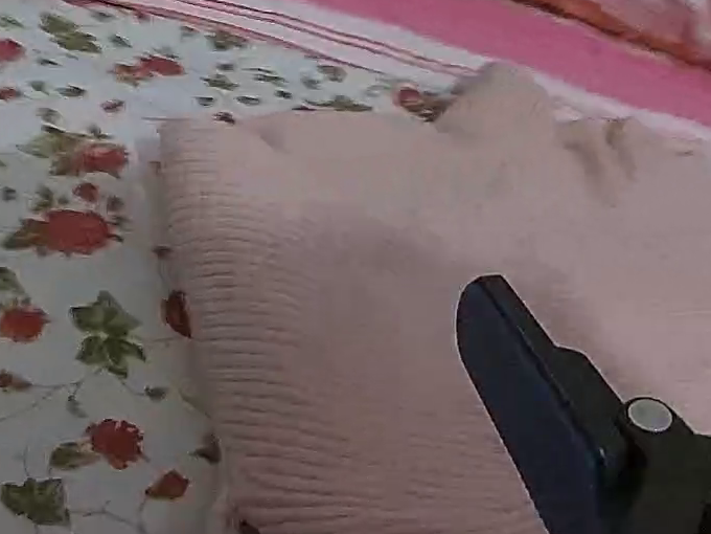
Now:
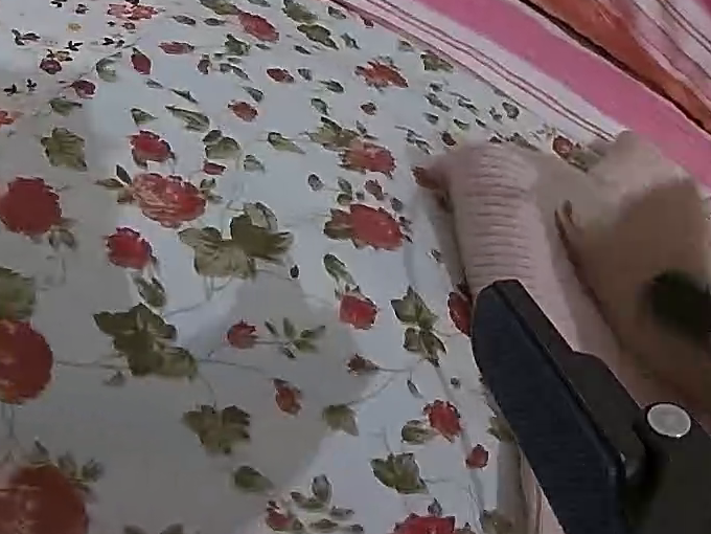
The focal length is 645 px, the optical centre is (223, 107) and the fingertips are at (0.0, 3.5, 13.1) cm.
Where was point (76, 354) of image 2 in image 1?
out of view
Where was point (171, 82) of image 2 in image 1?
out of view
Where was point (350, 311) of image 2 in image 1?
[11, 324]
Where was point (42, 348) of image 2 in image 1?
out of view
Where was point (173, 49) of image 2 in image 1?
out of view
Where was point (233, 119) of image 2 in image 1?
out of view
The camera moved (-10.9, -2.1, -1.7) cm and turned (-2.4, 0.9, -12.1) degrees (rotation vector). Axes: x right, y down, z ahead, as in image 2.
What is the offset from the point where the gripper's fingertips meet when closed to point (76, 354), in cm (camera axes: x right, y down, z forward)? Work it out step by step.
Match in image 1: out of view, so can't triangulate
Depth by eye ≈ 14.0 cm
Right of the camera ≈ -3.4 cm
Down from the camera ≈ 5.8 cm
Offset = (right, down, depth) - fingertips = (-3.4, 5.8, 14.0) - (0.0, 3.5, 13.1) = (-3.4, 2.3, 0.9) cm
Between the fingers? no
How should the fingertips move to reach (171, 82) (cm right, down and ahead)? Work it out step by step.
Match in image 1: out of view, so can't triangulate
Depth by eye ≈ 23.1 cm
Right of the camera = (x - centre x) × depth / focal length = (171 - 223) × 23.1 / 645 = -1.9 cm
Down from the camera = (y - centre y) × depth / focal length = (82 - 107) × 23.1 / 645 = -0.9 cm
Offset = (right, down, depth) - fingertips = (-1.9, -0.9, 23.1) - (0.0, 3.5, 13.1) = (-1.9, -4.4, 10.0) cm
Between the fingers? no
